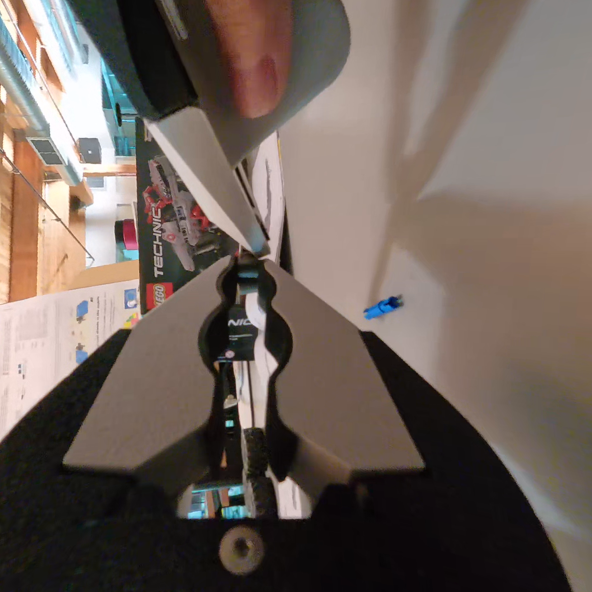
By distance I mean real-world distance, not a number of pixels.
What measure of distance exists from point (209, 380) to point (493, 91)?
103 mm

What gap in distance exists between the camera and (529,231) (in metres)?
0.10

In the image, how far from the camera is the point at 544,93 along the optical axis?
0.09 m

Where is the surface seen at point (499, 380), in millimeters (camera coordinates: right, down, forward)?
(53, 23, 107)

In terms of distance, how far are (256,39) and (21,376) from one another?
0.71 m

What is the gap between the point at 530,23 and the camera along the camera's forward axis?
93 millimetres

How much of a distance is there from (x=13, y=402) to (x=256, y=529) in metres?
0.74

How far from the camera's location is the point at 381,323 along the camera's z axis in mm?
165

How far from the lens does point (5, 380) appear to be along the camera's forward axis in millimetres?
590

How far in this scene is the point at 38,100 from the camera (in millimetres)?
4223

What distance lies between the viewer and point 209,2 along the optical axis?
8.2 cm

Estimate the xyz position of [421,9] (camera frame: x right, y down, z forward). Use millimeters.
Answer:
(40, -95, 129)

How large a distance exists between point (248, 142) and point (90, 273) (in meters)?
0.56

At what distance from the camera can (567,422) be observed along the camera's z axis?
0.294 ft

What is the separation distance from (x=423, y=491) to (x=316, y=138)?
0.691 feet

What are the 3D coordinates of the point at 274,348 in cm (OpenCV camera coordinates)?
(-0.7, 1.6, 10.6)

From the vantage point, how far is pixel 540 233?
9.4 centimetres
